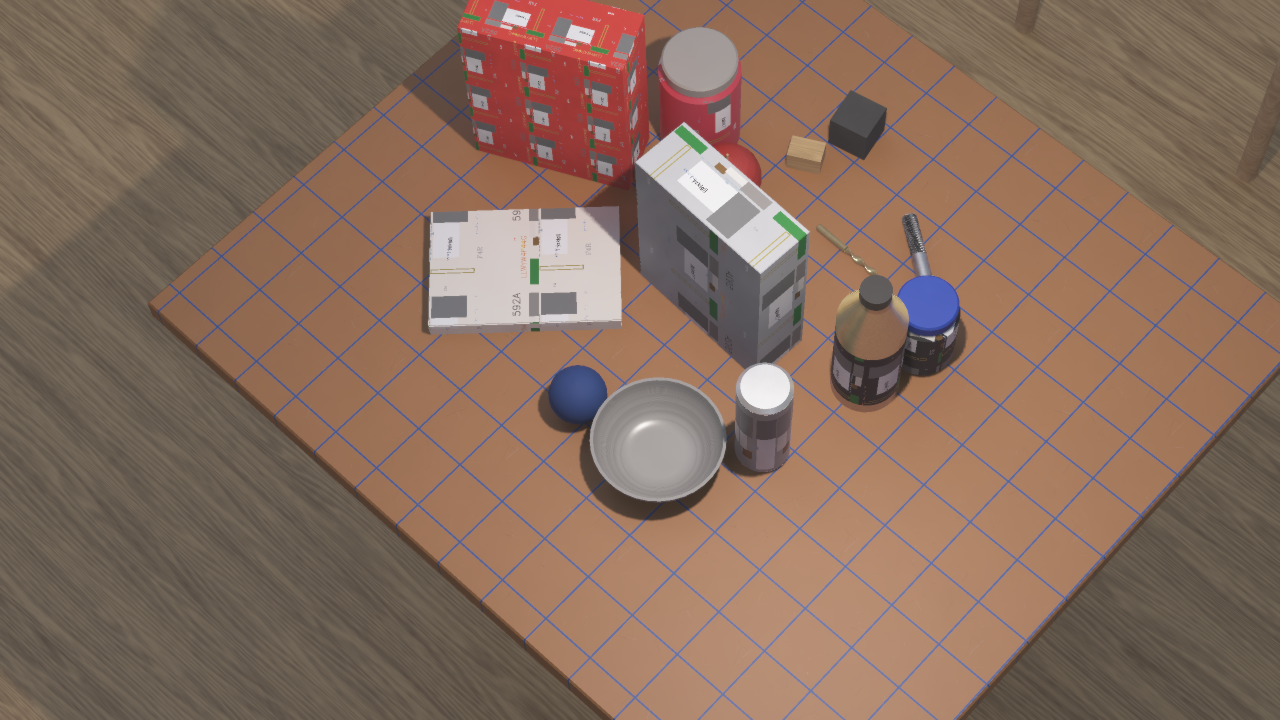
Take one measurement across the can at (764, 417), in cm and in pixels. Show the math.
True size ≈ 5.1 cm
Edges: (735, 416), (791, 418)
Size in pixels = √((791 − 735)² + (418 − 416)²) = 56 px
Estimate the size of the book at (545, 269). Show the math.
True size ≈ 18.9 cm
Edges: (429, 273), (620, 267)
Size in pixels = √((620 − 429)² + (273 − 267)²) = 191 px
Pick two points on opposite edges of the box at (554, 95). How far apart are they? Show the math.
True size ≈ 17.7 cm
Edges: (468, 95), (647, 95)
Size in pixels = 647 − 468 = 179 px
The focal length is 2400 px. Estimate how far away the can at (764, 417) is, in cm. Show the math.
Distance from the camera = focal length × true size ÷ size in pixels = 2400 × 5.1 ÷ 56 = 218.6 cm
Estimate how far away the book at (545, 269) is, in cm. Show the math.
Distance from the camera = focal length × true size ÷ size in pixels = 2400 × 18.9 ÷ 191 = 237.5 cm
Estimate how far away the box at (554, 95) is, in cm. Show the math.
Distance from the camera = focal length × true size ÷ size in pixels = 2400 × 17.7 ÷ 179 = 237.3 cm
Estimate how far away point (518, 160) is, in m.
2.455
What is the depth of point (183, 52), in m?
3.439
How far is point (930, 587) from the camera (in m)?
2.233
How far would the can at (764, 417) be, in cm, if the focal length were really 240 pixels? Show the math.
Distance from the camera = focal length × true size ÷ size in pixels = 240 × 5.1 ÷ 56 = 21.9 cm
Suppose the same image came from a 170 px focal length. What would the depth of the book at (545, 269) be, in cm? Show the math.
Distance from the camera = focal length × true size ÷ size in pixels = 170 × 18.9 ÷ 191 = 16.8 cm
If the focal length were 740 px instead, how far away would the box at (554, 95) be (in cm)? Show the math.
Distance from the camera = focal length × true size ÷ size in pixels = 740 × 17.7 ÷ 179 = 73.2 cm
